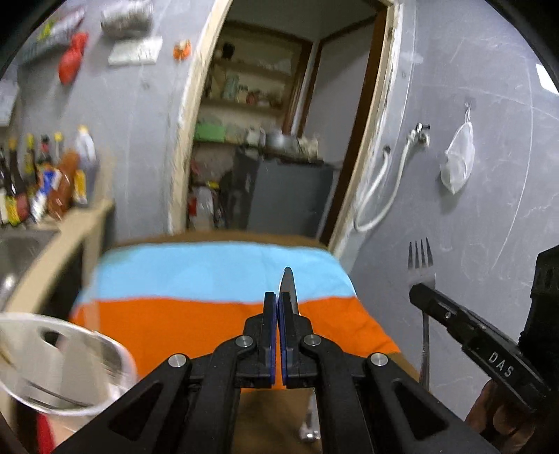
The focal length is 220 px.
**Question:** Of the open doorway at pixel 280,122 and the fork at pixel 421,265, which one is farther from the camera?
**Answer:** open doorway

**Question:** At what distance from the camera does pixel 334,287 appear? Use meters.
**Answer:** 0.420

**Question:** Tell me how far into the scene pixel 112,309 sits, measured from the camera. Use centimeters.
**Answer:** 23.1

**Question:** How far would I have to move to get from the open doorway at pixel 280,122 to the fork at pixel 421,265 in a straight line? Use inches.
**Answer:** 79.7

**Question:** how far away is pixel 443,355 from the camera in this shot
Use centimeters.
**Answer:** 52.8

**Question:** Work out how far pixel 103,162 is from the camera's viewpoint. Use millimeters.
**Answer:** 489

